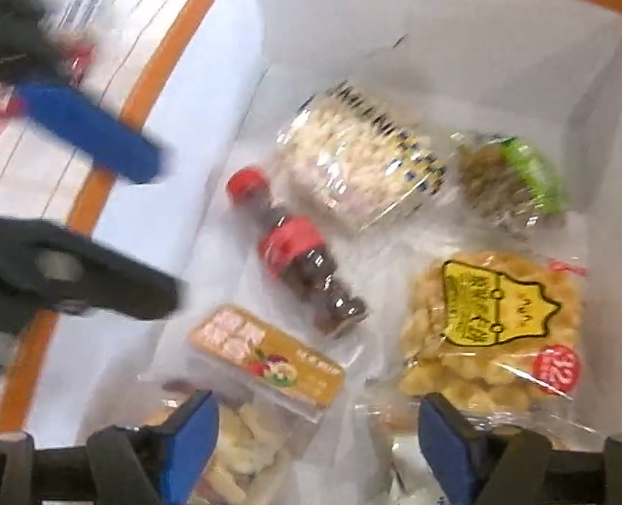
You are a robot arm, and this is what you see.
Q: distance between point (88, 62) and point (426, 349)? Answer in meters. ~0.306 m
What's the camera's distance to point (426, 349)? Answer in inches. ~8.7 in
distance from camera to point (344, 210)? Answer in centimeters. ~27.6 cm
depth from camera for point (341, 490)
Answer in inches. ~9.1 in
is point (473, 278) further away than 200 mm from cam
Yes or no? Yes
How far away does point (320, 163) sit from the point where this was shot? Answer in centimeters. ~28.4 cm
